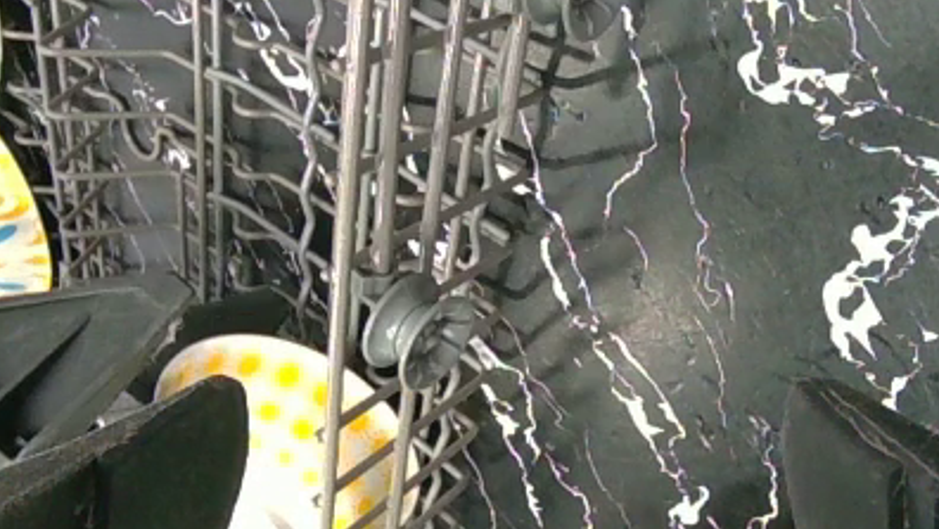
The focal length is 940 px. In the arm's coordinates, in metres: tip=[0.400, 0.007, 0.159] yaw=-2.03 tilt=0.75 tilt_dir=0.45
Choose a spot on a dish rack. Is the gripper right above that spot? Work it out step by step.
Dish rack: at (304, 134)
Spot straight below the gripper: (834, 166)
Gap right in the image ~ -0.211 m
Gap up in the image ~ -0.027 m (as if seen from straight overhead; perspective puts the point's pixel above the landing spot)
Image right, in the arm's axes = (cos(yaw), sin(yaw)) = (cos(-2.03), sin(-2.03)) = (-0.443, -0.896)
Image up, in the arm's axes = (-sin(yaw), cos(yaw)) = (0.896, -0.443)
Move = gap right * image right + gap up * image up = -0.211 * (-0.443, -0.896) + (-0.027) * (0.896, -0.443) = (0.069, 0.201) m
Goal = tip + move = (0.400, 0.007) + (0.069, 0.201) = (0.469, 0.208) m
Distance to move = sqrt(0.069**2 + 0.201**2) = 0.213 m
Lined up (within 0.02 m)? 0.213 >= 0.02, so no
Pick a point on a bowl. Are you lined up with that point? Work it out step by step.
Bowl: at (283, 373)
Spot straight below the gripper: (834, 166)
Gap right in the image ~ -0.195 m
Gap up in the image ~ -0.114 m
Image right, in the arm's axes = (cos(yaw), sin(yaw)) = (cos(-2.03), sin(-2.03)) = (-0.443, -0.896)
Image up, in the arm's axes = (-sin(yaw), cos(yaw)) = (0.896, -0.443)
Move = gap right * image right + gap up * image up = -0.195 * (-0.443, -0.896) + (-0.114) * (0.896, -0.443) = (-0.016, 0.225) m
Goal = tip + move = (0.400, 0.007) + (-0.016, 0.225) = (0.384, 0.232) m
Distance to move = sqrt((-0.016)**2 + 0.225**2) = 0.226 m
Lined up (within 0.02 m)? 0.226 >= 0.02, so no
